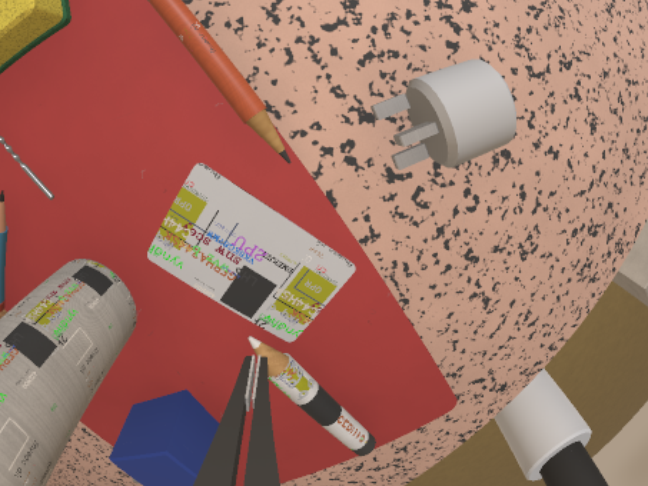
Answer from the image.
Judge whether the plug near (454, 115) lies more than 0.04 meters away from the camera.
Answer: yes
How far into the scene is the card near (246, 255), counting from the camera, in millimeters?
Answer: 145 millimeters
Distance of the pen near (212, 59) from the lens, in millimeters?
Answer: 105 millimeters
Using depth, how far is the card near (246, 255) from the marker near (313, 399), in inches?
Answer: 3.4 inches
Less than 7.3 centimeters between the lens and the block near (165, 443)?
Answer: no
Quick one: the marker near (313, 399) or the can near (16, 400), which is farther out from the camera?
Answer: the marker
